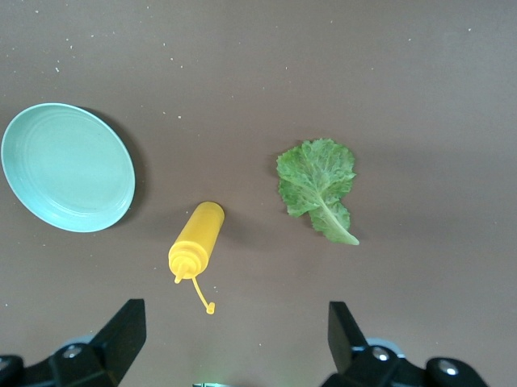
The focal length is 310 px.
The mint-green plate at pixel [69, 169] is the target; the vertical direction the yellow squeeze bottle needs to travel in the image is up.
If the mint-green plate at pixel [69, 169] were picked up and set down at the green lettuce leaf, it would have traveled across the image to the right.
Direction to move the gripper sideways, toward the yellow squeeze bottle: left.
